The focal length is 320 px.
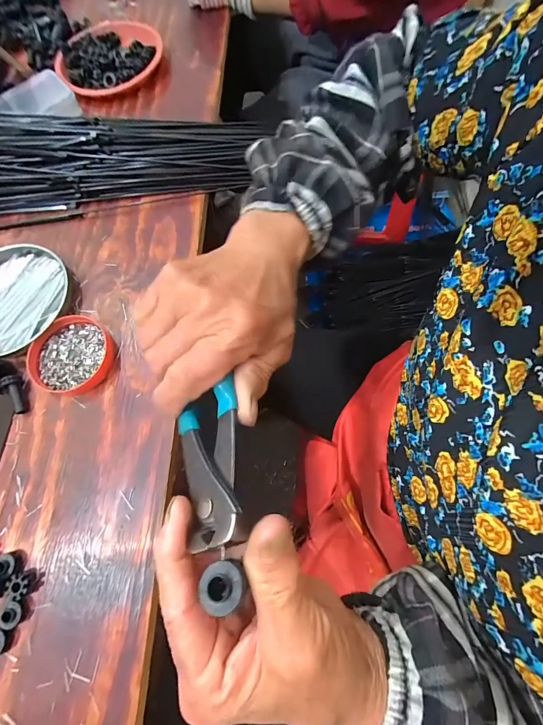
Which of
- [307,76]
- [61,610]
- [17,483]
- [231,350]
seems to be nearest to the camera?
[231,350]

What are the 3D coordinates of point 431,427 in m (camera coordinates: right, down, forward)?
(0.110, 0.045, 0.220)

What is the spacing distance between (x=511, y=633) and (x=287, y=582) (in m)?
0.134

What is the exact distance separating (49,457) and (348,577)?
0.381 metres

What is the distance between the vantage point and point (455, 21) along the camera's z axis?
21.2 cm

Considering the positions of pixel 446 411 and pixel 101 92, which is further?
pixel 101 92

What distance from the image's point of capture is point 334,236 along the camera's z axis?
0.783 feet

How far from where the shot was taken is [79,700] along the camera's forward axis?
24.2 centimetres

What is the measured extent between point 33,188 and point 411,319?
0.954m

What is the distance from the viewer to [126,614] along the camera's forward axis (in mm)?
261

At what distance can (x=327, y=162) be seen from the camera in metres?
0.211

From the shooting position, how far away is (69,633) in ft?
0.848

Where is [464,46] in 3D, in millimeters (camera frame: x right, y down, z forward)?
(120, -196, 199)

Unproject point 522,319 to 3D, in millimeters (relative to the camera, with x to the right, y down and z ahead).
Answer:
(137, -24, 175)

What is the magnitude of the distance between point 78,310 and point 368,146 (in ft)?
1.059

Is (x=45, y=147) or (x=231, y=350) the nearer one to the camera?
(x=231, y=350)

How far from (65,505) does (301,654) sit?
0.259m

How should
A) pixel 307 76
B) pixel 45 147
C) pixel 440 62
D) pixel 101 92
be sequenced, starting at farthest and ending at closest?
pixel 307 76 > pixel 101 92 > pixel 45 147 > pixel 440 62

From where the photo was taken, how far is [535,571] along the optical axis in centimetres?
15.5

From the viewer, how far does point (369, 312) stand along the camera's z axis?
1.047m

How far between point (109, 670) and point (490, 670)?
26.7cm

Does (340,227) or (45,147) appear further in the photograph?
(45,147)

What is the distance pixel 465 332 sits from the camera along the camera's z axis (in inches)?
7.62
